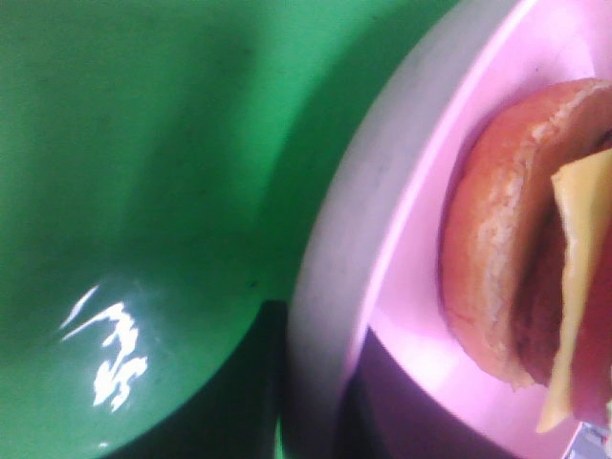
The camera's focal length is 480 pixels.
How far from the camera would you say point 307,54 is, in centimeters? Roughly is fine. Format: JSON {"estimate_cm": 13}
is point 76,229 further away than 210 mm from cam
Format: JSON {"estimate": false}
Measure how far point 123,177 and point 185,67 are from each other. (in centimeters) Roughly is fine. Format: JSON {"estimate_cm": 3}
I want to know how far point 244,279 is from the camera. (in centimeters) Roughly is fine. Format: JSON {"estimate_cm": 14}
